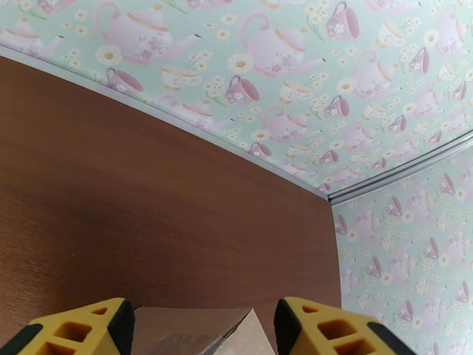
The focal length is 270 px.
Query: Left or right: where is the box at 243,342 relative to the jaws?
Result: right
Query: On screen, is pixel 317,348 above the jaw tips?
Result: no
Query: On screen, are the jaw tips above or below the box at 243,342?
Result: above
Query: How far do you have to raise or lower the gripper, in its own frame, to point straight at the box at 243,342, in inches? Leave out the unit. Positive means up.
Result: -3.8
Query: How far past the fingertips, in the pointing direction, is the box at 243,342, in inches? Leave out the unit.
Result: 1.2
